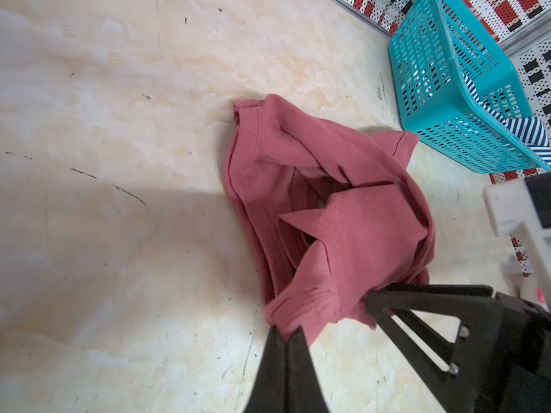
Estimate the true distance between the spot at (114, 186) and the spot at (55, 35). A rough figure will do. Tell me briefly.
About 108 millimeters apart.
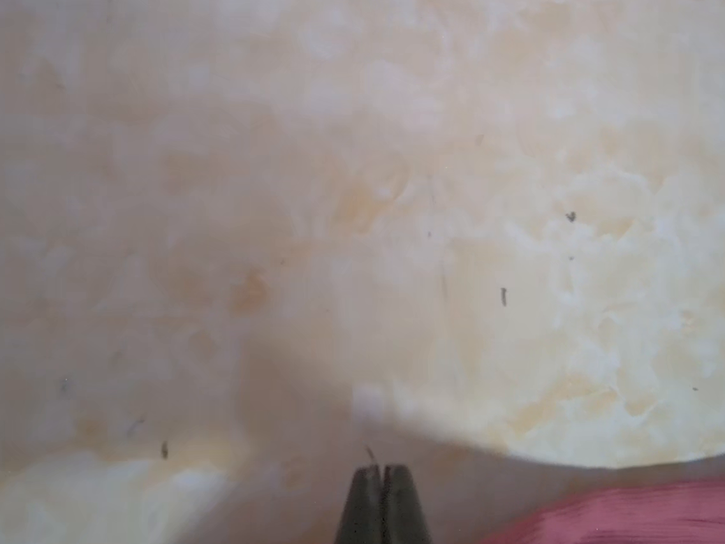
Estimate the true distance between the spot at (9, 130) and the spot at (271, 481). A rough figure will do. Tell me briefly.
About 140 millimeters apart.
